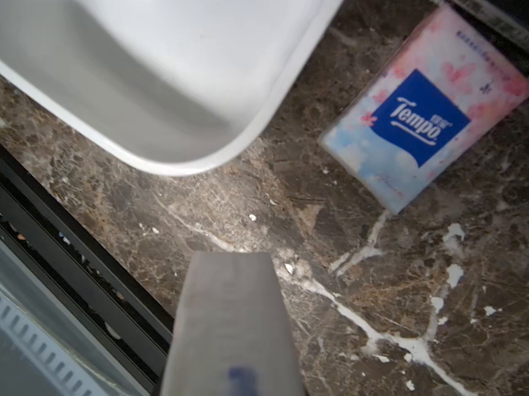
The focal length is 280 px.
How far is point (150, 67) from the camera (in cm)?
17.2
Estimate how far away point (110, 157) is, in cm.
19.7
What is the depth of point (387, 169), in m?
0.133
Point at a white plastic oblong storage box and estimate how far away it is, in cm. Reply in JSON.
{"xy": [167, 66], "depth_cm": 16.9}
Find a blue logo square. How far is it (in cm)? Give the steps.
Location: (420, 118)
Edges: (390, 95), (443, 146)
Size in pixels = √((443 − 390)² + (146 − 95)²) = 74 px
True size ≈ 3.2 cm
Distance from the camera = focal length × true size ÷ size in pixels = 280 × 3.2 ÷ 74 = 12.1 cm
